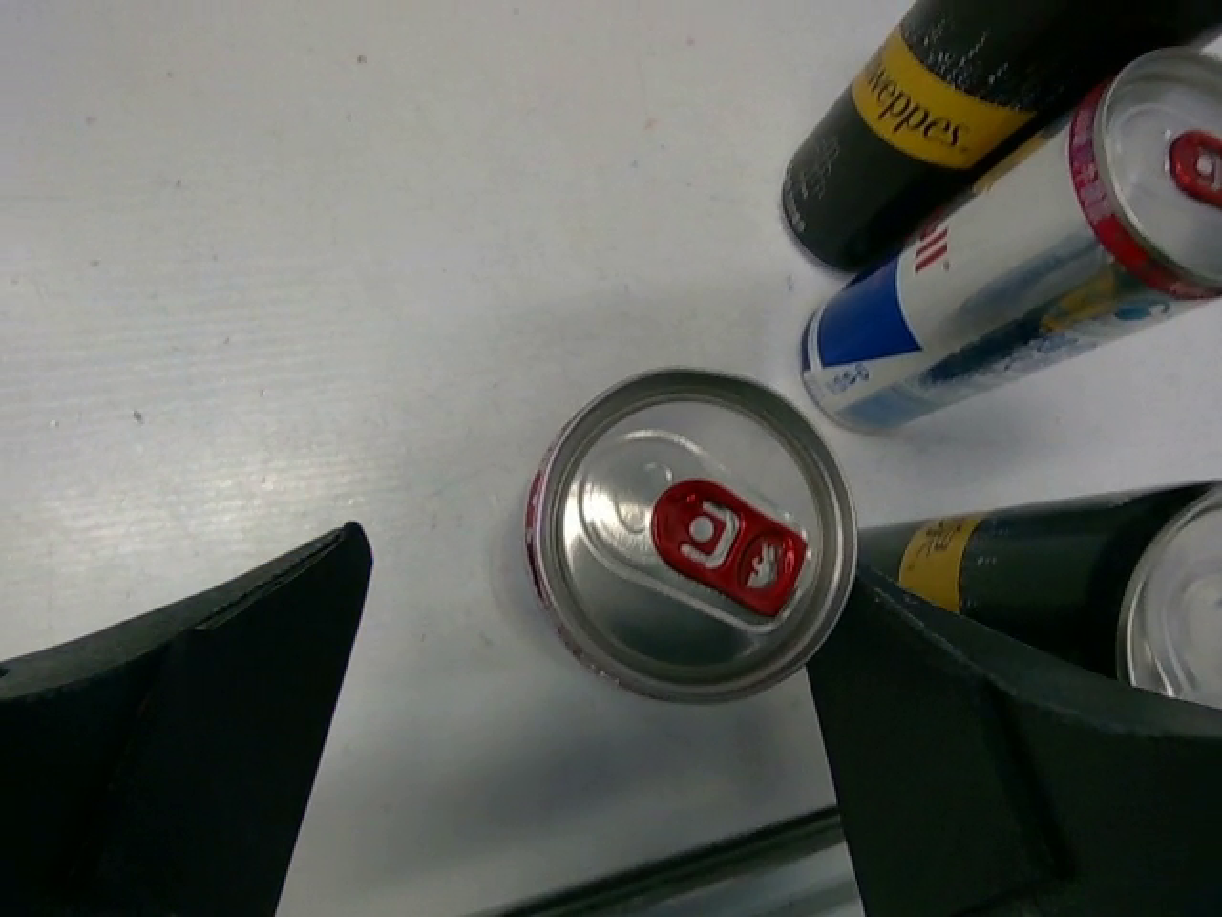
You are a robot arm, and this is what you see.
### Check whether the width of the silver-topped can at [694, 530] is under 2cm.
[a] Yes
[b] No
[b]

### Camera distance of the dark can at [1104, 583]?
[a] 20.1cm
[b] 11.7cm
[b]

